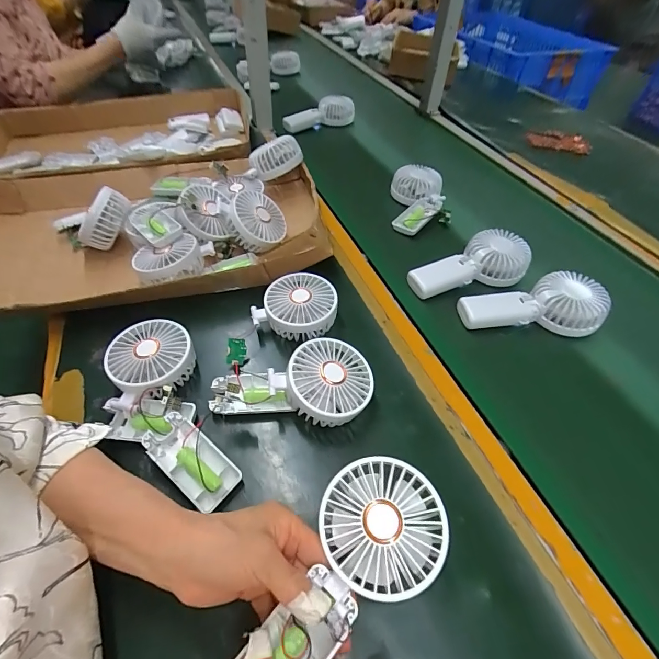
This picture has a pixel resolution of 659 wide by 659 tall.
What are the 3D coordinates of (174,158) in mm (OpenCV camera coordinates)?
(-282, -312, 661)

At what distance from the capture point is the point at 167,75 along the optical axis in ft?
3.815

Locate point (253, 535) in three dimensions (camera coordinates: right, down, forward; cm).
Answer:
(-5.1, 13.8, 25.1)

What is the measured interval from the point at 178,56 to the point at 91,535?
1.452 meters

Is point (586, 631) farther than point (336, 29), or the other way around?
point (336, 29)

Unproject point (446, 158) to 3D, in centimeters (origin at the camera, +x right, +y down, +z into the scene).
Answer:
(28.6, -41.9, 90.3)

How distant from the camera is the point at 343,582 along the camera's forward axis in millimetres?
255

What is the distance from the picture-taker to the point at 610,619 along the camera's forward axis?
0.961 feet

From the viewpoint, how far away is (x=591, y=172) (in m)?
0.866

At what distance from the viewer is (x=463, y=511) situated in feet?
1.104

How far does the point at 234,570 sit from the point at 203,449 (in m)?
0.131

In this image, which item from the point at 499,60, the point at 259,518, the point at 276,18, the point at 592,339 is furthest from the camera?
the point at 276,18

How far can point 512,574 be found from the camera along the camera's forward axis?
0.999 feet

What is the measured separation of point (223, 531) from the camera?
24.5 cm

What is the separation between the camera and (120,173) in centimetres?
64.9

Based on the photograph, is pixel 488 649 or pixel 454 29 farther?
pixel 454 29

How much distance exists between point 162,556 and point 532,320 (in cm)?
46.6

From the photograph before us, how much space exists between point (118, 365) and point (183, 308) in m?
0.144

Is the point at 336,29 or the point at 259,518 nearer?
the point at 259,518

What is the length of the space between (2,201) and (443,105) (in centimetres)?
103.5

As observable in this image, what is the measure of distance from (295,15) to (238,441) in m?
1.741

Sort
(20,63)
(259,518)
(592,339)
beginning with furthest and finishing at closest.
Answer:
(20,63) → (592,339) → (259,518)

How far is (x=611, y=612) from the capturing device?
0.296m
